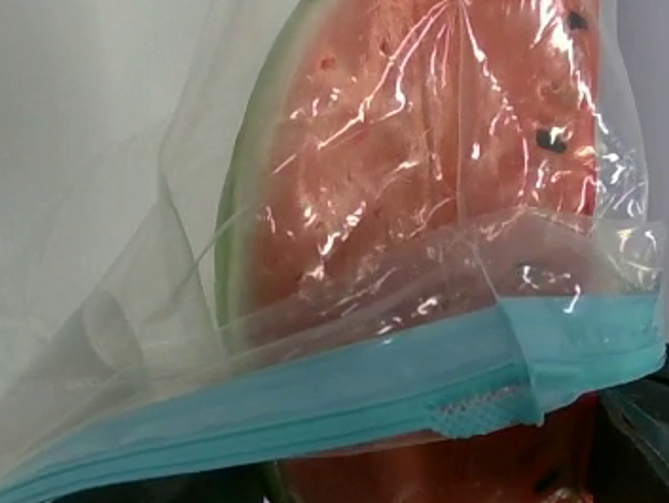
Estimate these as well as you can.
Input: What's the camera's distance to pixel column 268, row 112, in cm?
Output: 10.4cm
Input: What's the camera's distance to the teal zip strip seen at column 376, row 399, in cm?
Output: 9.6cm
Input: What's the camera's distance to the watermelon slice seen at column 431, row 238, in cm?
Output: 10.7cm
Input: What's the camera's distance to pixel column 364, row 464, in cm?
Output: 11.4cm
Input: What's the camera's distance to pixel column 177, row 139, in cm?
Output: 30.0cm
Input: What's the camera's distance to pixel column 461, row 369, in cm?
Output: 9.8cm
